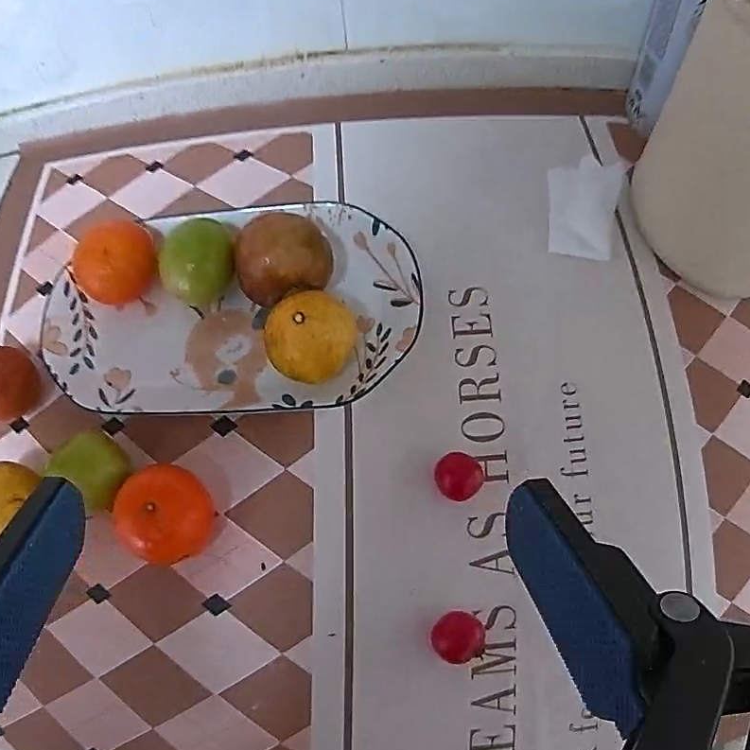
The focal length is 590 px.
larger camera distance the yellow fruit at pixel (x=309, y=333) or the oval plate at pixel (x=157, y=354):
the oval plate
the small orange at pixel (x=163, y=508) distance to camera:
32cm
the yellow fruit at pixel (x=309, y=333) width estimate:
5cm
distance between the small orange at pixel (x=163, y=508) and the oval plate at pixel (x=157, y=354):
13cm
